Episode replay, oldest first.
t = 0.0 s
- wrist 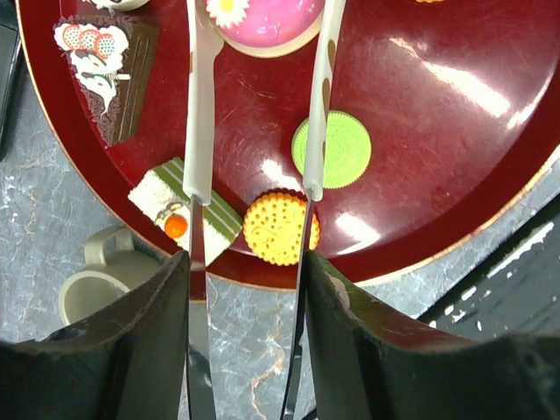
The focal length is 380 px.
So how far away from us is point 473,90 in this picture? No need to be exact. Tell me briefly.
205 mm from the camera.
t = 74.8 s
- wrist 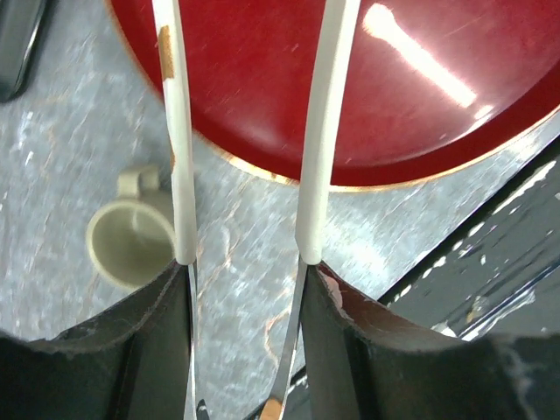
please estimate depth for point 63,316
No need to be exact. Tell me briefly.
Estimated at 338 mm.
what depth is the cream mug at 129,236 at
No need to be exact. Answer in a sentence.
The cream mug at 129,236 sits about 283 mm away.
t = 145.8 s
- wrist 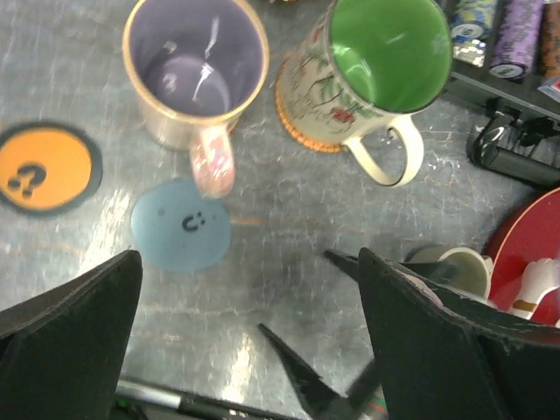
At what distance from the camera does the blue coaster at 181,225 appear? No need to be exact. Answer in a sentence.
I'd estimate 335 mm.
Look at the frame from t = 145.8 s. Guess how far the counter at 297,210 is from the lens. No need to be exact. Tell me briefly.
Somewhere near 369 mm.
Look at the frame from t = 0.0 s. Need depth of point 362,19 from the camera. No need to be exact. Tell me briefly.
201 mm or so.
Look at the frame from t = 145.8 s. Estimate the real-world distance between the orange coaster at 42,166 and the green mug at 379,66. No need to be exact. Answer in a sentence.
That's roughly 308 mm.
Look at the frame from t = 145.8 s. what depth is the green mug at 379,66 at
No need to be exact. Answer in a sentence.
It's about 353 mm away.
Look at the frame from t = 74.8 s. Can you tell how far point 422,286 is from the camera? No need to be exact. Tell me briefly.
293 mm, roughly.
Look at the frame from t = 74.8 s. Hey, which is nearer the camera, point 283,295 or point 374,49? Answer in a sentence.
Point 374,49 sits closer.
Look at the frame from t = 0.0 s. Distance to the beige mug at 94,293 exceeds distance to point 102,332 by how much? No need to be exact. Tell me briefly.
197 mm farther.
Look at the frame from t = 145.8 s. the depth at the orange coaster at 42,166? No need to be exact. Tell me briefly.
Maybe 300 mm.
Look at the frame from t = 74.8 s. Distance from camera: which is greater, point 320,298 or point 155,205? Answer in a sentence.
That's point 155,205.
